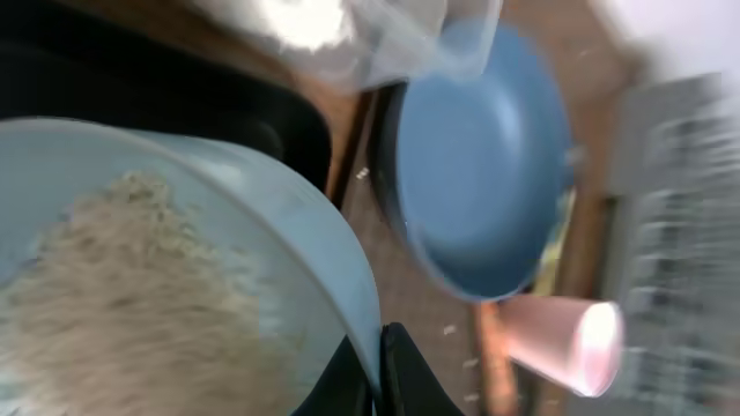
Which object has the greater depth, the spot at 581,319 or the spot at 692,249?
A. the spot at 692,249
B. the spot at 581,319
A
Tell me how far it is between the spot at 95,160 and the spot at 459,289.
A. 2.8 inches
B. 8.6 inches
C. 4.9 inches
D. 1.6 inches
B
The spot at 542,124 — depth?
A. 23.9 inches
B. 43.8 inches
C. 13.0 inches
C
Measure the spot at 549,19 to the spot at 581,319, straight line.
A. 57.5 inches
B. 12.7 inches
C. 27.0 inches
B
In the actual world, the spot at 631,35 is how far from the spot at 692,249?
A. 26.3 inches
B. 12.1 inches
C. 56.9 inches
B
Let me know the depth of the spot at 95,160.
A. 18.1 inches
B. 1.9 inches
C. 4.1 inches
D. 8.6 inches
C
